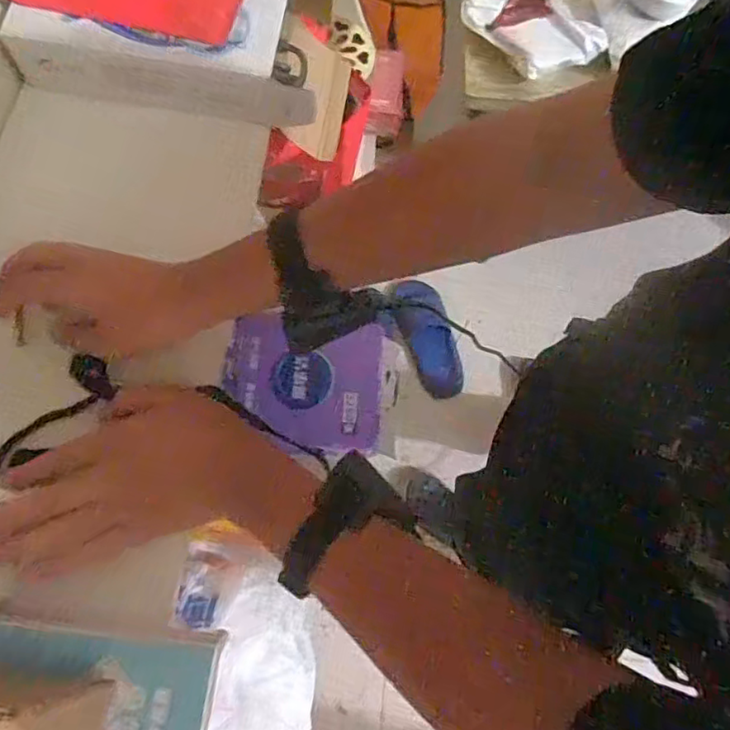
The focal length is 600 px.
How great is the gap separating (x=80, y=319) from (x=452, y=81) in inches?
23.46

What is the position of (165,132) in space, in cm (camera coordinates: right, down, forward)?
(-17.9, -21.1, 52.0)

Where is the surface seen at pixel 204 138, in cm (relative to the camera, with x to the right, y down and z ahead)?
(-14.6, -20.7, 52.5)

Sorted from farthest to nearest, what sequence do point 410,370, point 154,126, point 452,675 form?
1. point 410,370
2. point 154,126
3. point 452,675

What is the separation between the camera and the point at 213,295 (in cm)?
42.0

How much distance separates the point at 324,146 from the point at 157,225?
17.7 centimetres

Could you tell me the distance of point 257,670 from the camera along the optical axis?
0.66 meters

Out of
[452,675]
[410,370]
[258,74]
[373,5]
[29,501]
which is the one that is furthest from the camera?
[410,370]

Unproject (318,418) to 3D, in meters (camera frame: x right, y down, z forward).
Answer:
(-0.055, 0.059, 0.721)

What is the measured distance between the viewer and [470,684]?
357 millimetres

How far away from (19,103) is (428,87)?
97.1 centimetres

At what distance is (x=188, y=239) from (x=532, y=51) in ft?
1.75

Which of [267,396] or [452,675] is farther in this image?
[267,396]

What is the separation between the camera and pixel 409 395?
140.9 centimetres

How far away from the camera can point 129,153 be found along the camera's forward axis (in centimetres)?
51.6

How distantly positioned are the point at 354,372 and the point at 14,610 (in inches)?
16.92

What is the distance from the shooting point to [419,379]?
1.37 m

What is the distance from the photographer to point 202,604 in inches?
25.61

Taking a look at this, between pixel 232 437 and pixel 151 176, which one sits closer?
pixel 232 437

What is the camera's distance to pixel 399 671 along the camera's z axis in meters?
0.36

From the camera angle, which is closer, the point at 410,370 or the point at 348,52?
the point at 348,52

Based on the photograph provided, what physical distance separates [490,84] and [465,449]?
86.5 centimetres

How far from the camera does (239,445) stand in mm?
427
